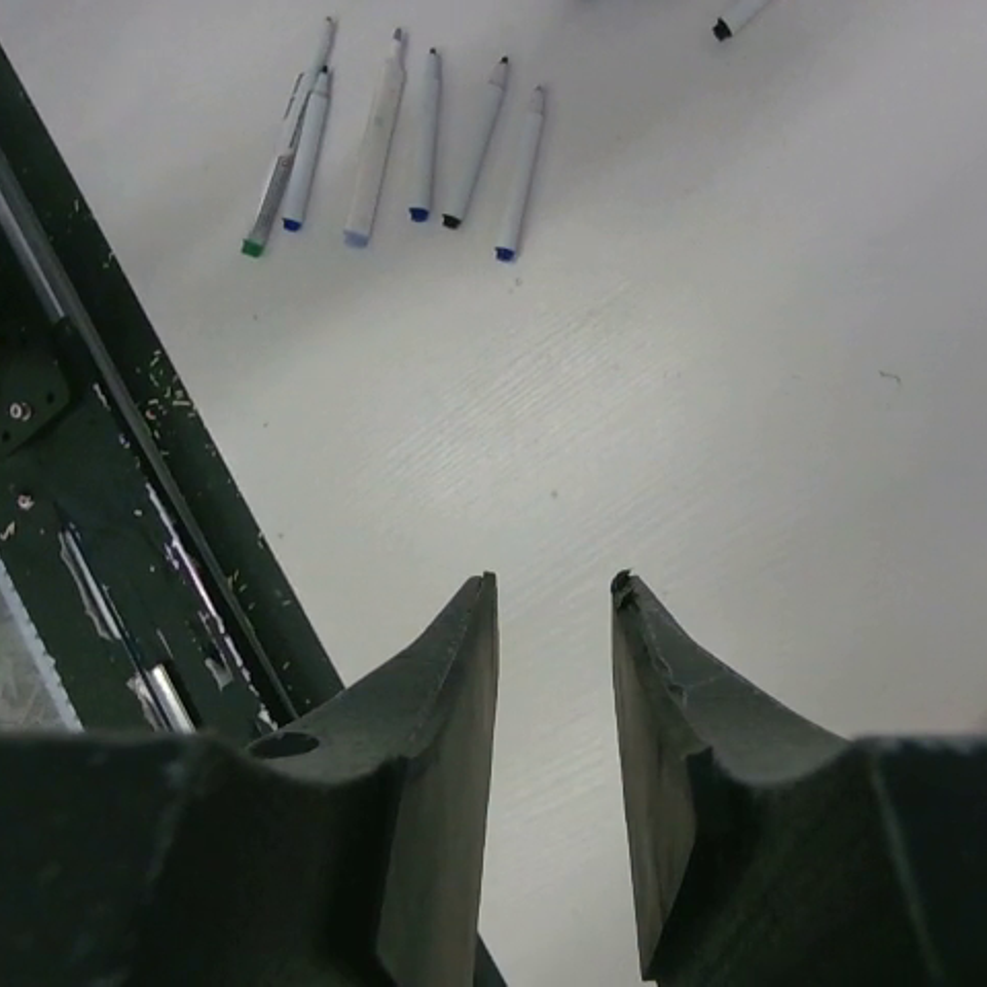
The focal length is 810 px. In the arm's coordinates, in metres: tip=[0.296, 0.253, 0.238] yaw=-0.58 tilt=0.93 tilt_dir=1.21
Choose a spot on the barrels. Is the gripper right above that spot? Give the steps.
Barrels: pixel (424, 138)
Where the gripper would land: (693, 540)
Offset right in the picture ≈ -0.132 m
Offset up in the picture ≈ 0.198 m
Picture right, in the arm's axes = (cos(yaw), sin(yaw)) = (cos(-0.58), sin(-0.58)) = (0.836, -0.548)
Picture up, in the arm's axes = (-sin(yaw), cos(yaw)) = (0.548, 0.836)
Move = offset right × picture right + offset up × picture up = -0.132 × (0.836, -0.548) + 0.198 × (0.548, 0.836) = (-0.002, 0.238) m
Target = tip + move = (0.296, 0.253) + (-0.002, 0.238) = (0.294, 0.491) m
Distance to move = √((-0.002)² + 0.238²) = 0.238 m
Lined up (within 0.02 m)? 0.238 ≥ 0.02, so no
